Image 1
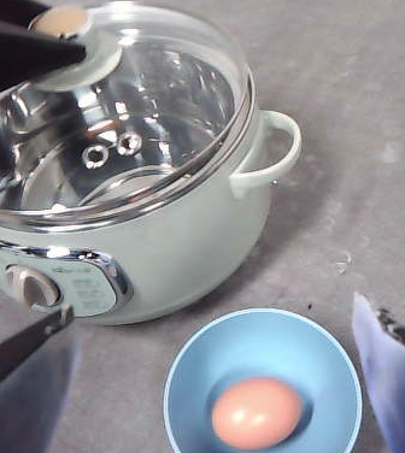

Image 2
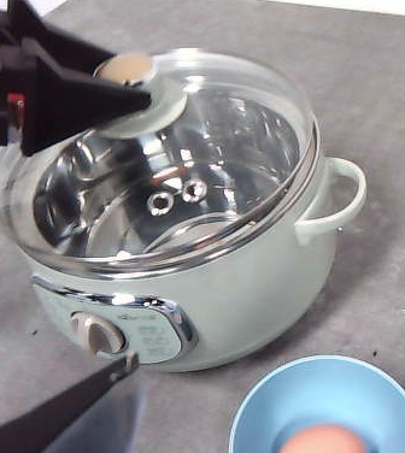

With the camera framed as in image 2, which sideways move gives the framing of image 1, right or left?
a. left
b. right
b
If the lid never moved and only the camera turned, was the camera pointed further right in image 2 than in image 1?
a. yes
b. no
b
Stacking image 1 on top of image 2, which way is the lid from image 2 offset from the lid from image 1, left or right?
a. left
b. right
b
